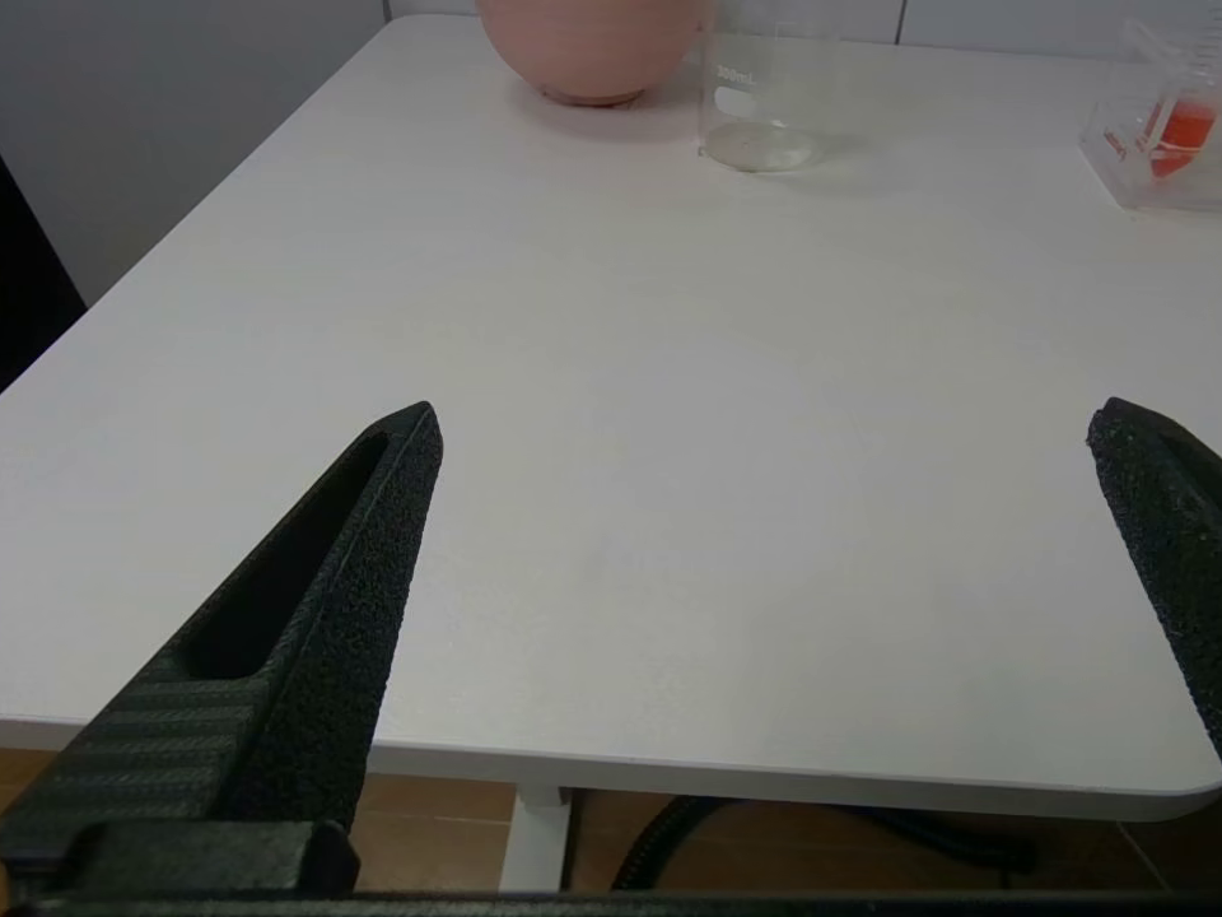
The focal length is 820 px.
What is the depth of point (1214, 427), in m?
0.324
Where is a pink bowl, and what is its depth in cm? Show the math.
Position in the image: (592, 49)
Edges: (498, 52), (685, 52)
Apparent size = 685 − 498 = 187 px
Physical size ≈ 11.4 cm
Distance = focal length × physical size / apparent size = 820 × 11.4 / 187 = 50.0 cm
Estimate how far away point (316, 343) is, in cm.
33.6
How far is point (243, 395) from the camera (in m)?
0.312
